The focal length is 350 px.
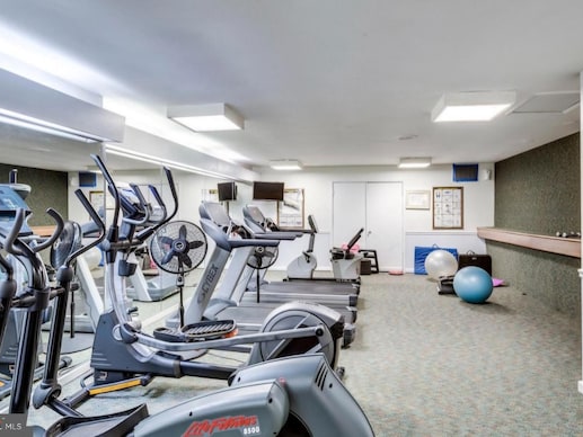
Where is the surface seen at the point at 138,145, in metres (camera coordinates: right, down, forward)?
(-1.59, -0.76, 3.80)

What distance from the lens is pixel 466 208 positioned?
23.5ft

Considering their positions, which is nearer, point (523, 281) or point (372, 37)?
point (372, 37)

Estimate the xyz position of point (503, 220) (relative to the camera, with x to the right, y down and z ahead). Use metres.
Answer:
(4.15, 0.03, 6.60)

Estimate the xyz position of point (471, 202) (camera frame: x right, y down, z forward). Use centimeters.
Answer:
(381, -34, 715)

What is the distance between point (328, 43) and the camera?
207cm

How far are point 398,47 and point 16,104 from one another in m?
2.44

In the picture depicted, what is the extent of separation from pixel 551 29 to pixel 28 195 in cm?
356

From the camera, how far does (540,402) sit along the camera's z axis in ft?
7.46

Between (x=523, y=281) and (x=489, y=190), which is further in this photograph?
(x=489, y=190)

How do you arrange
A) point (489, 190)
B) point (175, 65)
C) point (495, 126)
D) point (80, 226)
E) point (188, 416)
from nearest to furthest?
1. point (188, 416)
2. point (175, 65)
3. point (80, 226)
4. point (495, 126)
5. point (489, 190)

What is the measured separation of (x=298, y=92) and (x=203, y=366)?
7.33 ft

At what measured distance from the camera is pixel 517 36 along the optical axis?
192 cm

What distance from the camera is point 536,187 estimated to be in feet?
17.4

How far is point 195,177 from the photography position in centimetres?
592

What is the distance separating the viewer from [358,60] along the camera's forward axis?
2.29 metres

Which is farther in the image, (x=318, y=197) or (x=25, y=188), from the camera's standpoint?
(x=318, y=197)

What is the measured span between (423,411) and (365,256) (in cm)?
528

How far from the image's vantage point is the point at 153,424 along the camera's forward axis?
146cm

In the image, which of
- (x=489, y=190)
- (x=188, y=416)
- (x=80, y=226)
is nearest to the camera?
(x=188, y=416)

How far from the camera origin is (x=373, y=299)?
5.19 metres

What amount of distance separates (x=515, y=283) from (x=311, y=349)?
5.20 meters

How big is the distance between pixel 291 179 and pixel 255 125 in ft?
12.9
